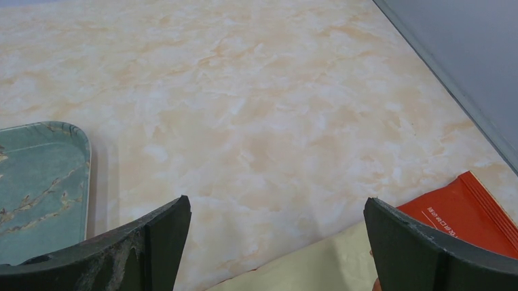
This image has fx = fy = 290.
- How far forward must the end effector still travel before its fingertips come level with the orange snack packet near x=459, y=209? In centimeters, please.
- 3.2 centimeters
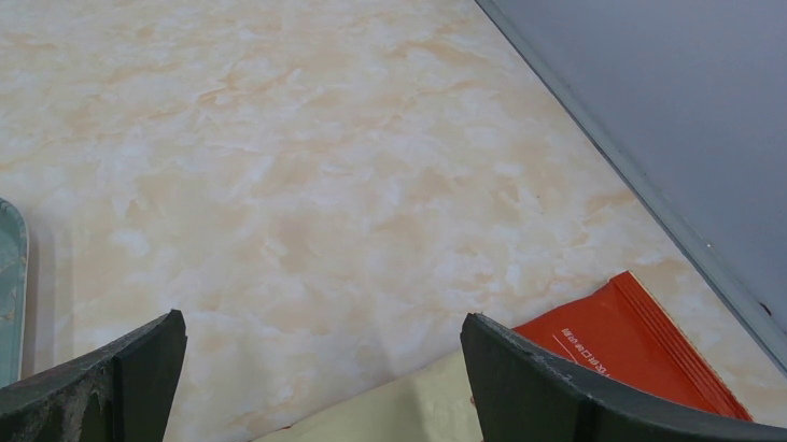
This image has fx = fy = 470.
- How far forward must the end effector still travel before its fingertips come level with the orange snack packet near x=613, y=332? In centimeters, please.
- 3.2 centimeters
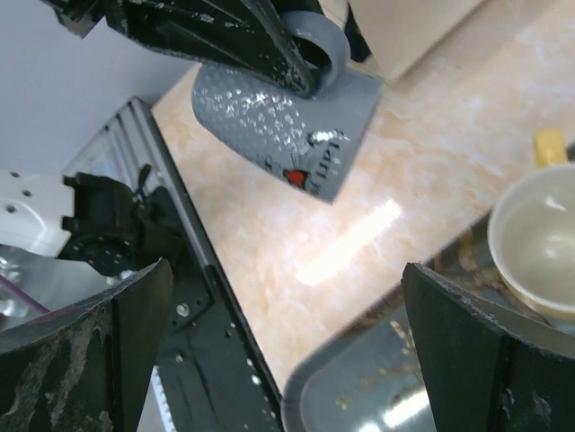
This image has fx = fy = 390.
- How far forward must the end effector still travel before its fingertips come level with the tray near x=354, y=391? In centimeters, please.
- 2.1 centimeters
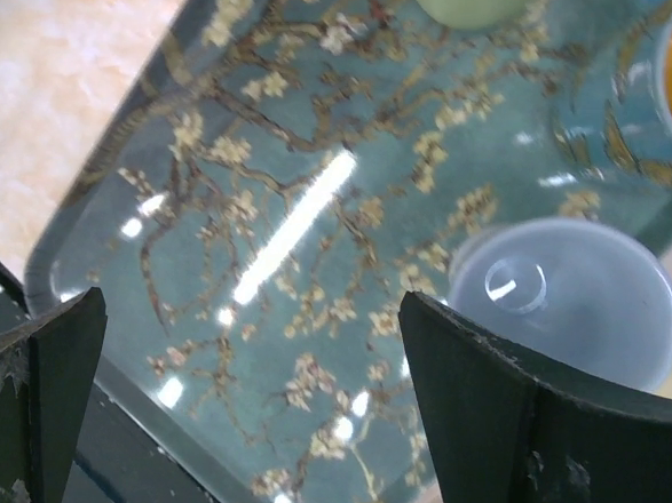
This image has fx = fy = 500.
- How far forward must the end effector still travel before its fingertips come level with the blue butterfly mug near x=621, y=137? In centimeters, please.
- 7.6 centimeters
